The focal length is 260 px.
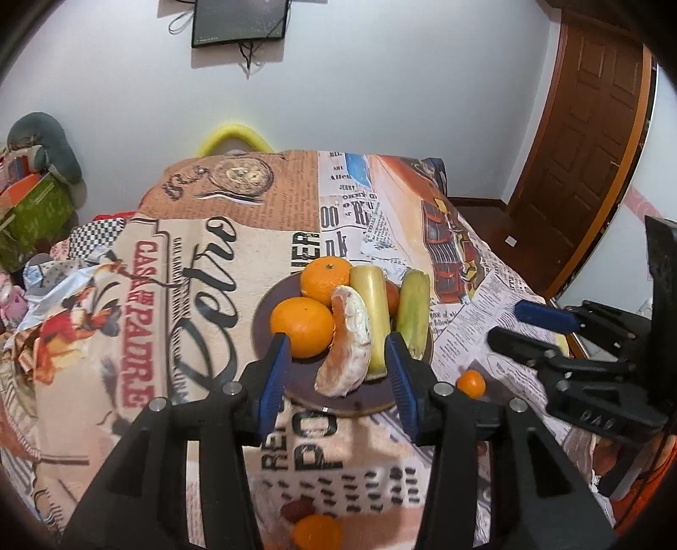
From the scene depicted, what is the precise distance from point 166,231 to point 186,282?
0.404 feet

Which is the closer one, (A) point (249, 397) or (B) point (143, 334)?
(A) point (249, 397)

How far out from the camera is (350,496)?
0.159m

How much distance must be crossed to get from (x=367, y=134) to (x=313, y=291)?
1250 millimetres

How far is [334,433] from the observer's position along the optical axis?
0.670 feet

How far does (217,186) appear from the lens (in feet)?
1.331

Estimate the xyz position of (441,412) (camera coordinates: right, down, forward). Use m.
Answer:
(0.032, 0.043, 0.068)

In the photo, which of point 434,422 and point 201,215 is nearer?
point 434,422

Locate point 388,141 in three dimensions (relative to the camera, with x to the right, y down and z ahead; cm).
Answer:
(27.7, -74.6, 130.5)

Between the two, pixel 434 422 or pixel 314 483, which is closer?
pixel 434 422

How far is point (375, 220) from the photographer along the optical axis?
441 mm

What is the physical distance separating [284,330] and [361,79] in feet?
4.197

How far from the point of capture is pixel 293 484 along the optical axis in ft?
0.539

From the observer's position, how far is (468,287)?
14.07 inches

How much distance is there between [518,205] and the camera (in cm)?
176.4

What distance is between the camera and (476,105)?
123.0cm

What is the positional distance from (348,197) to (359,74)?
97.1 cm
